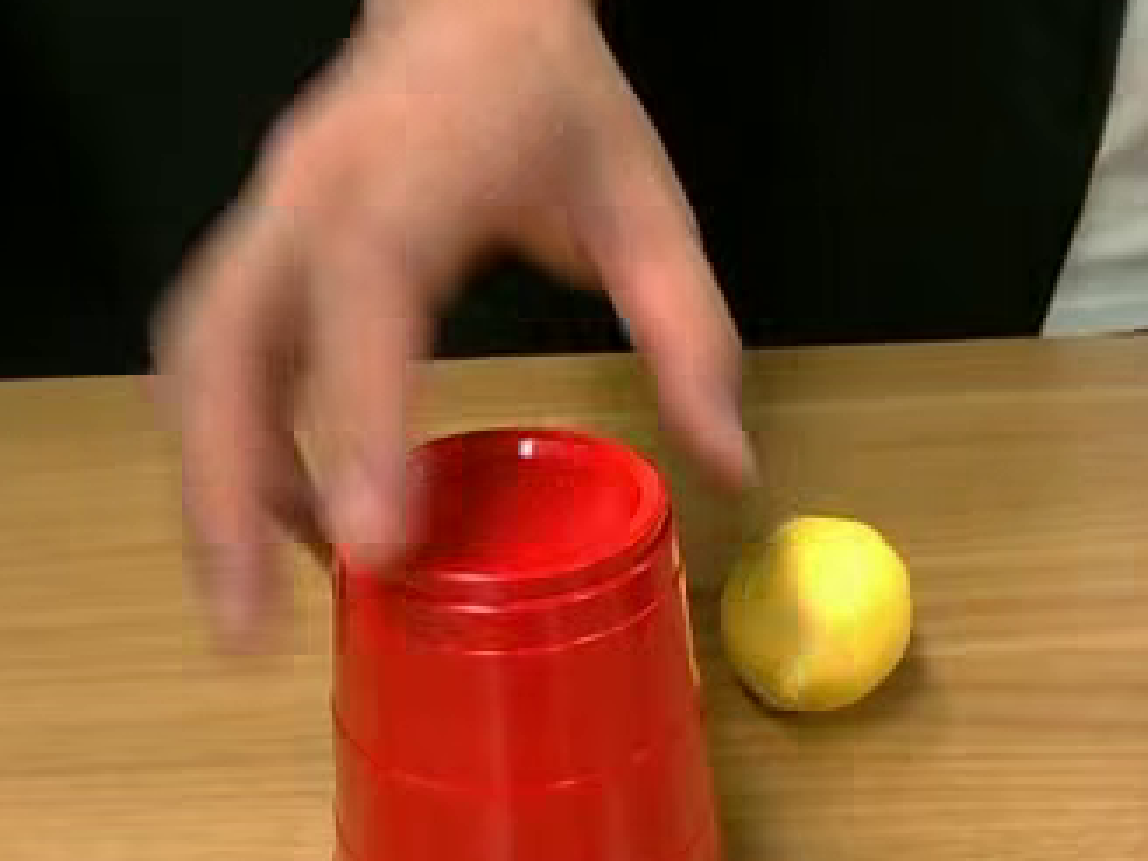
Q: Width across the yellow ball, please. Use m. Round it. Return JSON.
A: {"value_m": 0.05}
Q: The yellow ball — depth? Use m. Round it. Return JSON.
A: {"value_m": 0.35}
